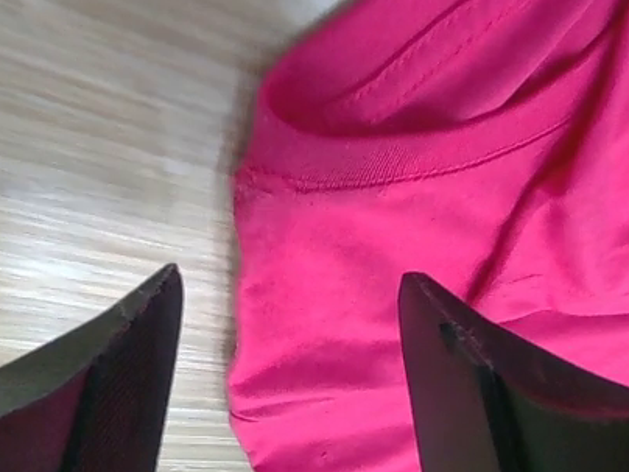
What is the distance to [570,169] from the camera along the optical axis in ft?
0.600

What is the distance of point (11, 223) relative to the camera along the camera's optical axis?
0.151 metres

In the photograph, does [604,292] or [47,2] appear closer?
[47,2]

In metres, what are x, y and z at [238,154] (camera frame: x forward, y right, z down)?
(0.156, -0.019, -0.021)

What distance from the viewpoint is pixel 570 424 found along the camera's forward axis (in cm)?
5.8

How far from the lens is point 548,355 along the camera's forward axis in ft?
0.303

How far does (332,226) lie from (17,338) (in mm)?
98

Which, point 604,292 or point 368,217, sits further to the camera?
point 604,292

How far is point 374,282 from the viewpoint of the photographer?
0.202 meters

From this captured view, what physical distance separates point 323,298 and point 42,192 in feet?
0.302

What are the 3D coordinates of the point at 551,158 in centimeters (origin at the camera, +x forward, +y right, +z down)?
(18.3, 7.1, -2.4)

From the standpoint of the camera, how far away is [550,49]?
0.154 metres

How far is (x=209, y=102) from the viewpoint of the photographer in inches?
5.64

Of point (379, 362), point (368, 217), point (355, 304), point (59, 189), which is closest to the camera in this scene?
point (59, 189)

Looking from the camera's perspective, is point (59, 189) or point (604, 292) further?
point (604, 292)

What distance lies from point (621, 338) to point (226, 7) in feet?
0.740

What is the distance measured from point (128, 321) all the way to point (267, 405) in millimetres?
136

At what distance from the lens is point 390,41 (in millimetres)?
144

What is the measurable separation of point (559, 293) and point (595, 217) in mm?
41

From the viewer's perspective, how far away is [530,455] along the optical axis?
0.069 meters

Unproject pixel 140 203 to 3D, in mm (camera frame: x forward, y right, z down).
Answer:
(158, -45, -9)

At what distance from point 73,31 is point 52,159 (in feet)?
0.108

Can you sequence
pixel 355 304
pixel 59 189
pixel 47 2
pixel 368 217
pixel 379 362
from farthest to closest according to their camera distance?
pixel 379 362 → pixel 355 304 → pixel 368 217 → pixel 59 189 → pixel 47 2
